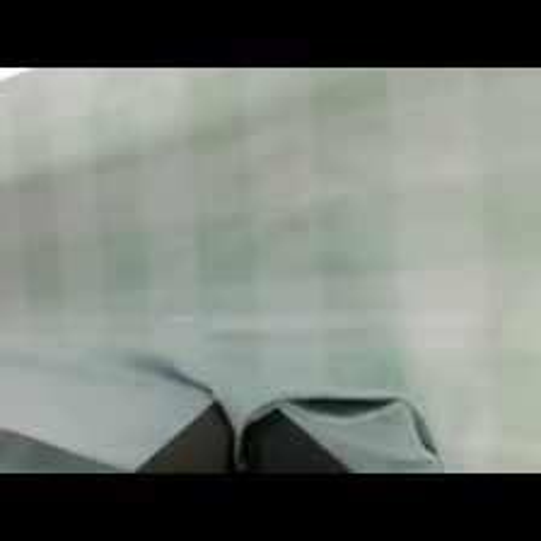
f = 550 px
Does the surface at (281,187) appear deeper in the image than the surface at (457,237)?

yes

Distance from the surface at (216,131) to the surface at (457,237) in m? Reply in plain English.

Going straight from the surface at (457,237) to the surface at (216,131) covers 0.146m.

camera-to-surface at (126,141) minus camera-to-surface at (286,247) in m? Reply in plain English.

The difference in camera distance, the surface at (126,141) minus the surface at (286,247), is 0.050m.

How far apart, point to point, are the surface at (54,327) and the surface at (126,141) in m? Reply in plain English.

From the surface at (54,327) to the surface at (126,141) it is 0.146m.

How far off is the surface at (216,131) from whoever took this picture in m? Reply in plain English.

The surface at (216,131) has a depth from the camera of 0.318m.

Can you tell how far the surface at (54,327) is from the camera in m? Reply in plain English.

Measured from the camera, the surface at (54,327) is 0.404m away.

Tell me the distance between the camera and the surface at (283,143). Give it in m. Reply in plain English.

The depth of the surface at (283,143) is 0.297m.

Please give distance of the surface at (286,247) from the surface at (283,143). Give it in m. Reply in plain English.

The segment joining the surface at (286,247) and the surface at (283,143) has a length of 0.056m.

